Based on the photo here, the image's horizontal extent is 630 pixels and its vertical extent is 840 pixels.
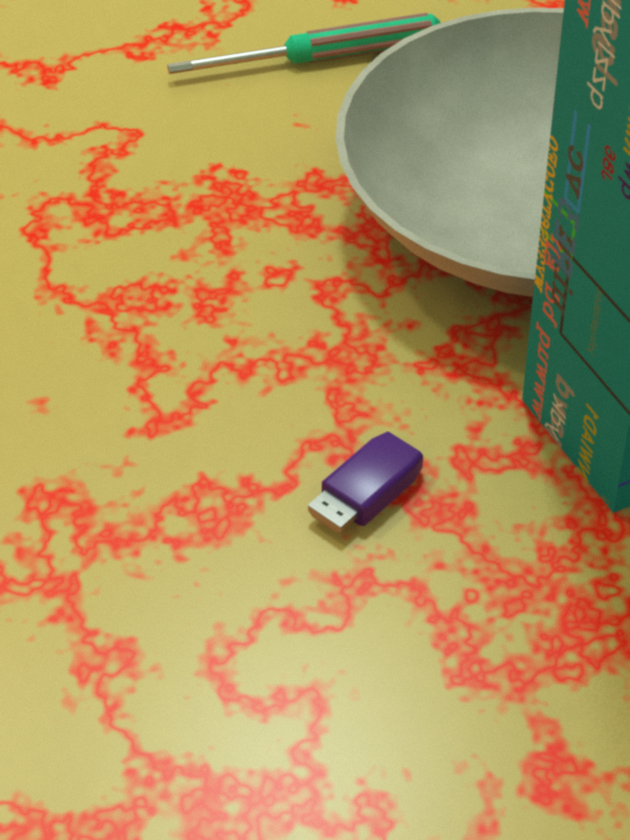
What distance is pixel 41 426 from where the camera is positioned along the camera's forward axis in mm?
594

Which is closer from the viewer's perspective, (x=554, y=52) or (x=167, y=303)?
(x=167, y=303)

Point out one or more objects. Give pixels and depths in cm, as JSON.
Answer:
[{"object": "screwdriver", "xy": [326, 43], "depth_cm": 72.7}]

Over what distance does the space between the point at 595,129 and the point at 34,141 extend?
0.287 m

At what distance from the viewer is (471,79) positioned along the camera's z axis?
694 millimetres

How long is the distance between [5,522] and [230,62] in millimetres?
251

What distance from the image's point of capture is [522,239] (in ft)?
2.133

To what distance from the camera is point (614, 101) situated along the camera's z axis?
47.5 centimetres

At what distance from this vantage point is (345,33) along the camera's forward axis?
2.391ft

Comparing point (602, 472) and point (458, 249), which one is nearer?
point (602, 472)

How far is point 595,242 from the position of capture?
512 millimetres

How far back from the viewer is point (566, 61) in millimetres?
491

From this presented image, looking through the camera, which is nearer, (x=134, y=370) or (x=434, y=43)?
(x=134, y=370)

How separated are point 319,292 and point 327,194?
5.6 cm

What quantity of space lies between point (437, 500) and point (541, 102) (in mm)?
206

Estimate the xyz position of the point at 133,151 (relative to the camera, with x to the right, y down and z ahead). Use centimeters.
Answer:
(-7.3, -10.8, 69.6)

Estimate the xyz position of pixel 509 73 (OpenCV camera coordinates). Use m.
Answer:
(0.078, -0.139, 0.697)

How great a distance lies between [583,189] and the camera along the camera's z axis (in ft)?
1.665
